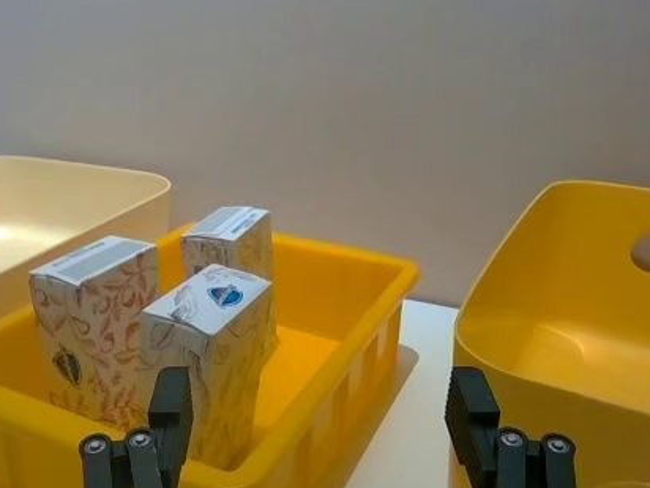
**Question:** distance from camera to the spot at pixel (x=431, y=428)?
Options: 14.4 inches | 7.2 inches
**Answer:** 14.4 inches

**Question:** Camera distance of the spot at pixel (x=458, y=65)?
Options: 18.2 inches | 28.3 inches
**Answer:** 18.2 inches

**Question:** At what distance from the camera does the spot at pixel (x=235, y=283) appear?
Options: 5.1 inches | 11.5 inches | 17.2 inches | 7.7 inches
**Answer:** 11.5 inches

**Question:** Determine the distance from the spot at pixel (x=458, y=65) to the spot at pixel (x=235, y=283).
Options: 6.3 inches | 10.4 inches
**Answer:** 10.4 inches

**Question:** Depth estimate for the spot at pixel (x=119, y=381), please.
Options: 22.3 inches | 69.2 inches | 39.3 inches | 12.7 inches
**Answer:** 12.7 inches

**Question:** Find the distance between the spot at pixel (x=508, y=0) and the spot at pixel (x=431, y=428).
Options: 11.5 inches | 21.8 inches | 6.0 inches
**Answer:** 11.5 inches

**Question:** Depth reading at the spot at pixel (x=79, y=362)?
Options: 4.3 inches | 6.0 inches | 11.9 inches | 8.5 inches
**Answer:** 11.9 inches

